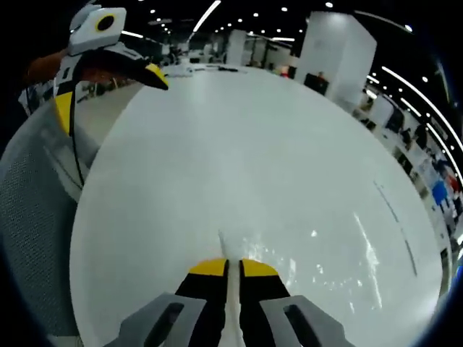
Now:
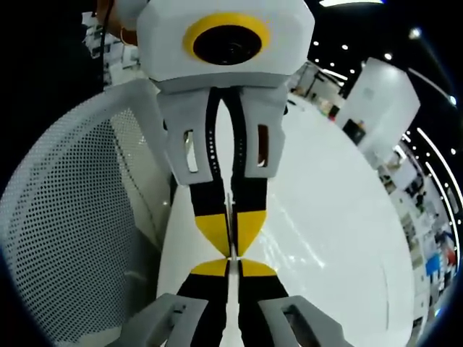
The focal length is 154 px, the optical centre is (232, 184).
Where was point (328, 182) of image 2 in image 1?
[270, 119]
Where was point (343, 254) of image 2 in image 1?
[307, 189]
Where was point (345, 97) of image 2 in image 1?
[298, 56]
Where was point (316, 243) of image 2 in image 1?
[250, 180]
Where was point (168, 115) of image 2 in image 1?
moved
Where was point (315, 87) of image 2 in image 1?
[269, 57]
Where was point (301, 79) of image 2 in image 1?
[253, 54]
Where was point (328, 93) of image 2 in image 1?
[284, 58]
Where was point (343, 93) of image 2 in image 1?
[295, 53]
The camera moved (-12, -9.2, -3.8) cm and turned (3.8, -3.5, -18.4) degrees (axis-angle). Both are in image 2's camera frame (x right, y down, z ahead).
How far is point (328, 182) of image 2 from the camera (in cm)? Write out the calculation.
Same point in image 1: (270, 119)
Lens distortion: too large to triangulate
Depth by eye ≈ 38.4 cm
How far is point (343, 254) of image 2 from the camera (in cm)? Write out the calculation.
Same point in image 1: (307, 189)
Lens distortion: too large to triangulate
Depth by eye ≈ 23.5 cm
